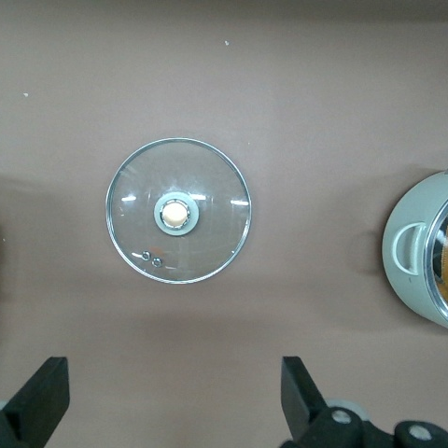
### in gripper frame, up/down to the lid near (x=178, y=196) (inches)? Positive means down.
-3

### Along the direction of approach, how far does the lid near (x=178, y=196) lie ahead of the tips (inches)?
16

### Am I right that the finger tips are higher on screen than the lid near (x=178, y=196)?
no

